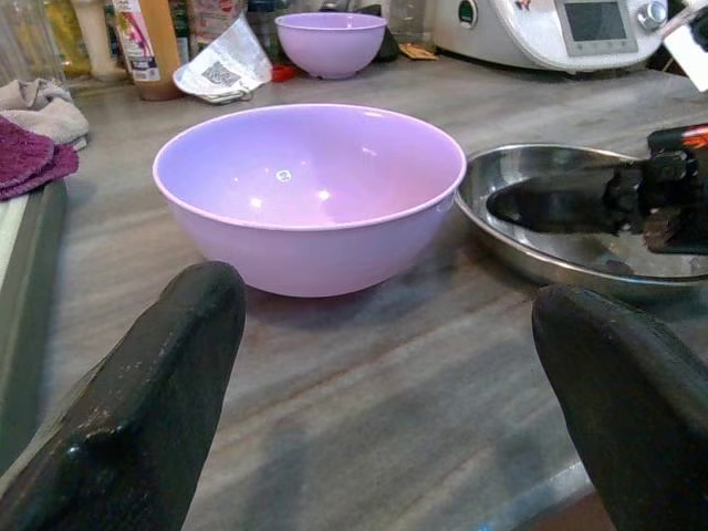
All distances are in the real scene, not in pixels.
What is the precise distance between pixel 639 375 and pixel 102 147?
420 millimetres

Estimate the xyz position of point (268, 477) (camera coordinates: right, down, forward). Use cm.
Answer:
(-2.9, 6.9, 14.6)

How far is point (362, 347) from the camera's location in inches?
7.58

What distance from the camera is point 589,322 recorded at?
0.260 ft

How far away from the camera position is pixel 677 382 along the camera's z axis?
6.1 cm

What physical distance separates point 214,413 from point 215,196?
167 millimetres

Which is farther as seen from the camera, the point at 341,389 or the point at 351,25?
the point at 351,25

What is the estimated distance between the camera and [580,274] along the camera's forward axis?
0.201m

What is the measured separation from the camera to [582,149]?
0.287m

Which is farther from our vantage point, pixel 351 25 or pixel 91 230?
pixel 351 25

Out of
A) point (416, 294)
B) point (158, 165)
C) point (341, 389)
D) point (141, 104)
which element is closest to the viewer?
point (341, 389)

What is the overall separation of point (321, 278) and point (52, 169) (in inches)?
8.22

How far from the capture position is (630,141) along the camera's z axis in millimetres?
401

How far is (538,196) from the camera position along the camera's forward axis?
0.776 ft

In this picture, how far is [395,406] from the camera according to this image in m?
0.169

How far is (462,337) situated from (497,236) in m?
0.058

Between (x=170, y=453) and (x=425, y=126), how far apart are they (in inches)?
8.27

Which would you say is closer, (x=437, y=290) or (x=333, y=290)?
(x=333, y=290)

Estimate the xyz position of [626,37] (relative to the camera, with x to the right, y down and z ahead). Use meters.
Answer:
(0.341, -0.287, 0.568)

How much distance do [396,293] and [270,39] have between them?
0.472 meters

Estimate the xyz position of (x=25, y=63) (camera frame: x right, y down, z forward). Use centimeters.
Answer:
(-33.1, -20.0, 44.8)

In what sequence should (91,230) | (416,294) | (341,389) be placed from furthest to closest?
(91,230), (416,294), (341,389)

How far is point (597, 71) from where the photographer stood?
0.600m
